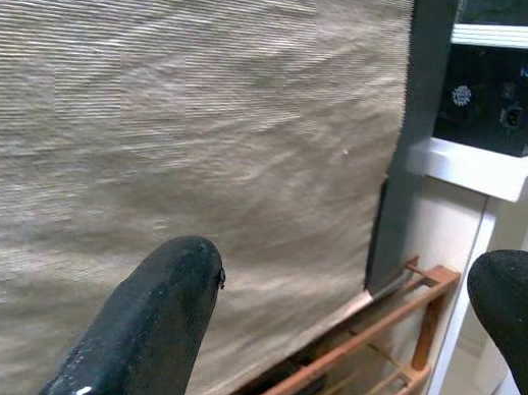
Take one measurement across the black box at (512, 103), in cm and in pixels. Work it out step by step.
Actual span ≈ 14.2 cm
Endpoints: (502, 153), (524, 49)
Apparent span = √((524 - 502)² + (153 - 49)²) = 106 px
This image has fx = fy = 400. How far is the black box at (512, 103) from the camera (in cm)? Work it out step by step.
Depth = focal length · actual span / apparent span = 400 · 14.2 / 106 = 53.6 cm
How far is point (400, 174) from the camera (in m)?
0.417
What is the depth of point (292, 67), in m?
0.259
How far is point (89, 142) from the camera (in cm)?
19.4
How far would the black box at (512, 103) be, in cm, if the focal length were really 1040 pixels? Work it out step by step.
Depth = focal length · actual span / apparent span = 1040 · 14.2 / 106 = 139.3 cm
